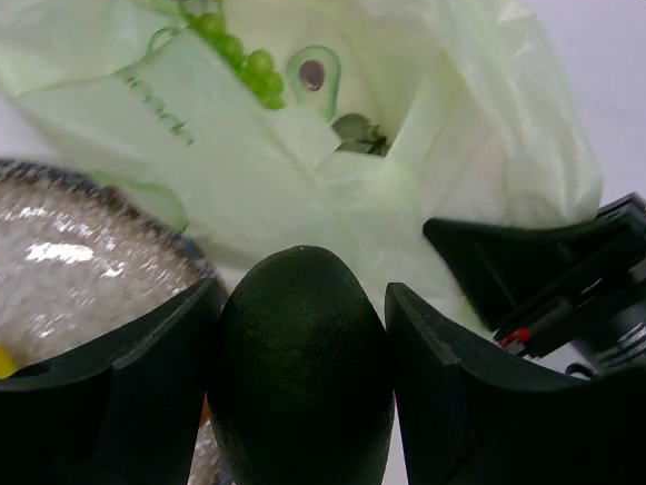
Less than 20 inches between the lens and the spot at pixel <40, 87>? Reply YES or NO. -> YES
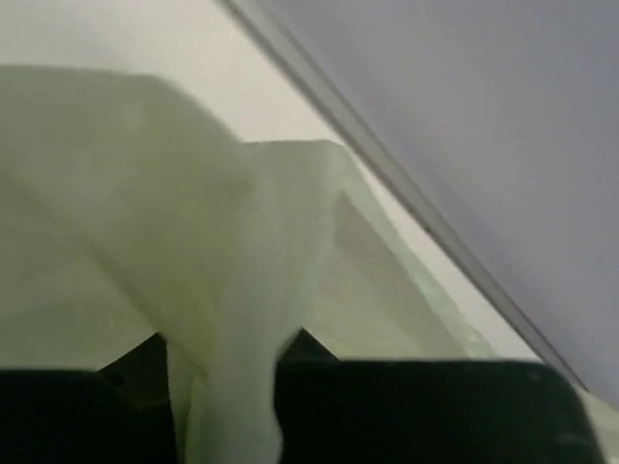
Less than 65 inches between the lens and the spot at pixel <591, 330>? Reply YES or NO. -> YES
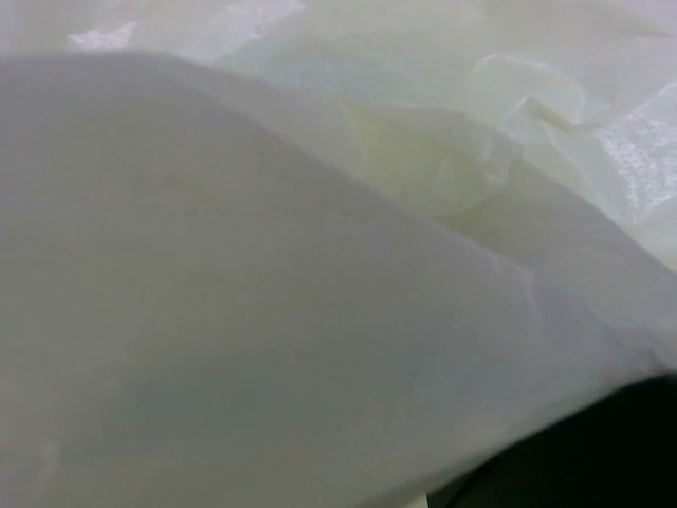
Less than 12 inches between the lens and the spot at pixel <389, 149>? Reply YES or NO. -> YES
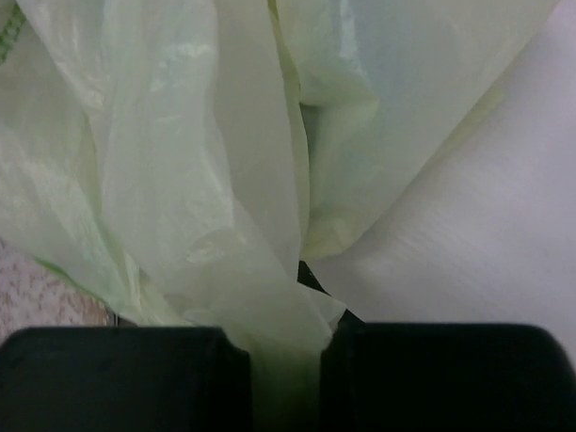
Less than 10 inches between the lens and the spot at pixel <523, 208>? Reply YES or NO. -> YES
